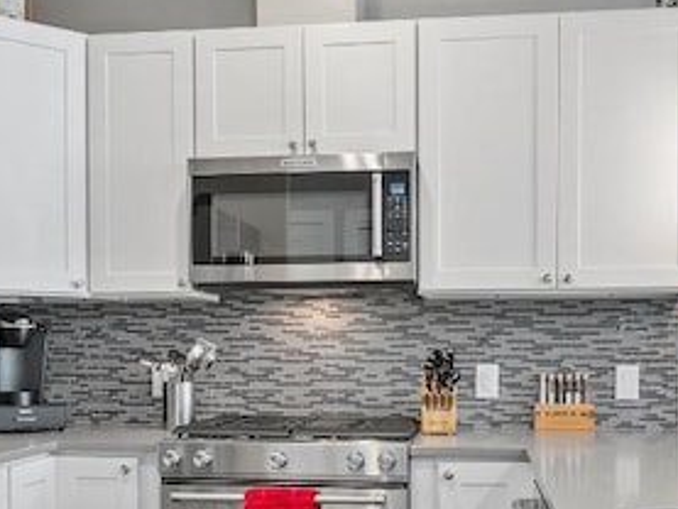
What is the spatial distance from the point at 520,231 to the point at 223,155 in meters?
1.03

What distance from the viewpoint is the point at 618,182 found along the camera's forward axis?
2.96 meters

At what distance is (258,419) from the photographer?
3.16m

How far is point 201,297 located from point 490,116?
3.91 feet

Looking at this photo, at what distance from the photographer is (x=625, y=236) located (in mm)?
2946

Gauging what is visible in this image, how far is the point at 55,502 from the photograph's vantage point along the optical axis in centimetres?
285

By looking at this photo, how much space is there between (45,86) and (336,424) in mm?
1506

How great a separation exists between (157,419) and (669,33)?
2246 millimetres

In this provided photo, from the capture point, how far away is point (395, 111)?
3067mm

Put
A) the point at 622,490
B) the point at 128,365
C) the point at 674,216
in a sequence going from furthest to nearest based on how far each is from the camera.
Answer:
the point at 128,365
the point at 674,216
the point at 622,490

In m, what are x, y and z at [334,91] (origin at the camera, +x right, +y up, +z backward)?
(-0.01, 0.54, -3.10)

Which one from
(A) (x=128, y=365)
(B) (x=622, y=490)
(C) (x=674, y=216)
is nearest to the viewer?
(B) (x=622, y=490)

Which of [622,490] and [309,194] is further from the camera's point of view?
[309,194]

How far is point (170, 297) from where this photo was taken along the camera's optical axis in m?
3.24

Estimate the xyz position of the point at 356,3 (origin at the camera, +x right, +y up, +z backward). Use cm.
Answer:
(6, 86, -324)

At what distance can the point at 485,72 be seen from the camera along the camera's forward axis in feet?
9.98

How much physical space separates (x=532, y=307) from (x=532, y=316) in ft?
0.12

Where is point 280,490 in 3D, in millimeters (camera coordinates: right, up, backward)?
(-175, -711, -2684)

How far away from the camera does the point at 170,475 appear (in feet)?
9.11

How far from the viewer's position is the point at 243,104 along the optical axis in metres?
3.15

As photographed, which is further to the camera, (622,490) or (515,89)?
(515,89)

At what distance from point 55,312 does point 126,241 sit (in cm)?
56
